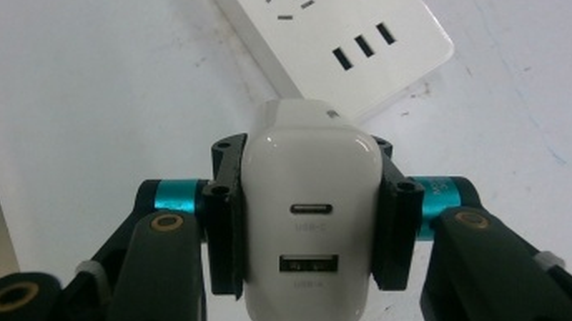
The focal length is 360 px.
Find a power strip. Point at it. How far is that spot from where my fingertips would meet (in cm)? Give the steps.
Where the fingertips would meet: at (297, 205), depth: about 11.2 cm
Power strip: at (343, 40), depth: about 18.4 cm
Forward = object depth - fingertip depth = 18.4 - 11.2 = 7.2 cm
Right of the fingertips: about 2.9 cm
Down from the fingertips: about -8.0 cm
Total distance = sqrt(forward^2 + right^2 + down^2) = sqrt(7.2^2 + 2.9^2 + (-8.0)^2) = 11.1 cm
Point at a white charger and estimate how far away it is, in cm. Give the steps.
Location: (311, 158)
Edge pixels: (246, 215), (374, 215)
Span in pixels = 374 - 246 = 128 px
Real span: about 3.2 cm
Depth = focal length * real span / span in pixels = 360 * 3.2 / 128 = 9.0 cm
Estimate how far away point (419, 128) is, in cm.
21.2
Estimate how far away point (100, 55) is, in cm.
20.3
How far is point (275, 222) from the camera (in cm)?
9.0
